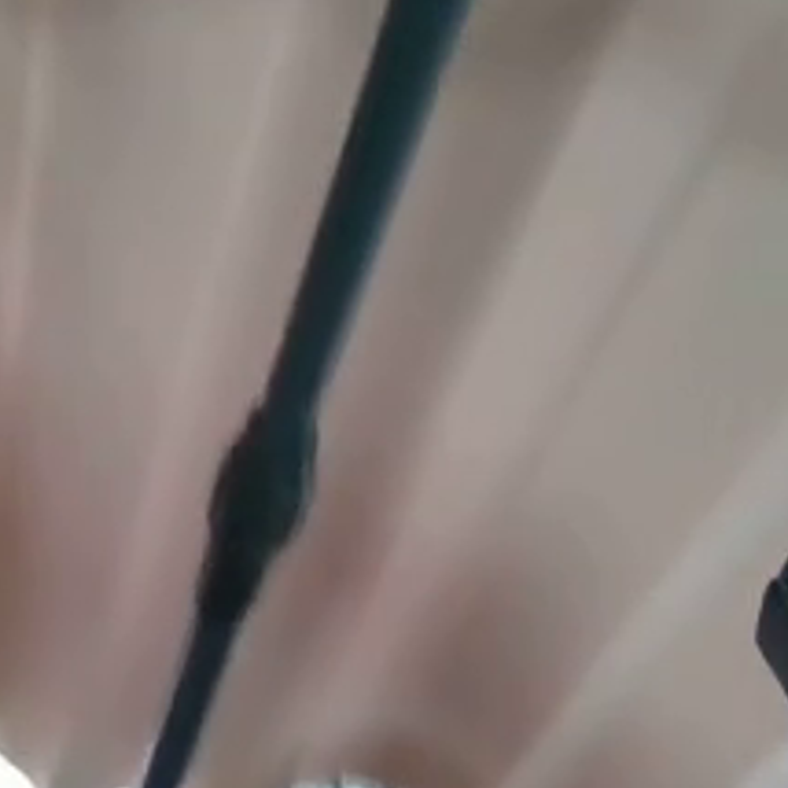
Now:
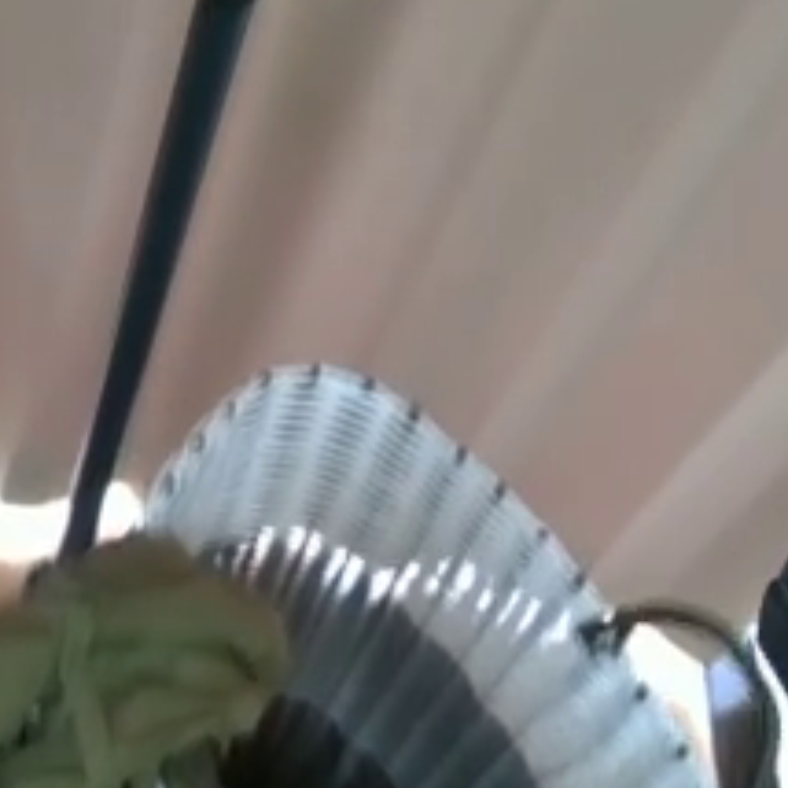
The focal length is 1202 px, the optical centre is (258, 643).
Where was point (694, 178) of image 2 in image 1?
[720, 572]
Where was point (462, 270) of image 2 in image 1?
[492, 641]
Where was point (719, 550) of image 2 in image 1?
out of view
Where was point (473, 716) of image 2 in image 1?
out of view
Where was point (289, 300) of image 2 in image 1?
[322, 665]
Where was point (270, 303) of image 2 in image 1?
[304, 668]
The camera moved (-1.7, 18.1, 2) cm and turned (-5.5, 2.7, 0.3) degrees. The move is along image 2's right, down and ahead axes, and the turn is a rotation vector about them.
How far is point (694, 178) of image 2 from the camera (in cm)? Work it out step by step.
Same point in image 1: (720, 572)
Lens distortion: small
With the camera's turn undone = (720, 572) rotated by (5.5, -2.7, -0.3) degrees = (660, 455)
Parallax in y = 455 - 178 = 277 px
Pixels from centre = 455 - 643 = -188 px
Depth = (focal length * move down - pixels from centre * move ahead) / parallax = (1202 * 18.1 - (-188) * 2) / 277 = (21756.2 - (-376)) / 277 = 22132.2 / 277 = 79.9 cm
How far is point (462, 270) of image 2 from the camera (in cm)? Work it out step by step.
Same point in image 1: (492, 641)
Lens distortion: small
With the camera's turn undone = (492, 641) rotated by (5.5, -2.7, -0.3) degrees = (434, 525)
Parallax in y = 525 - 270 = 255 px
Pixels from centre = 525 - 643 = -118 px
Depth = (focal length * move down - pixels from centre * move ahead) / parallax = (1202 * 18.1 - (-118) * 2) / 255 = (21756.2 - (-236)) / 255 = 21992.2 / 255 = 86.2 cm
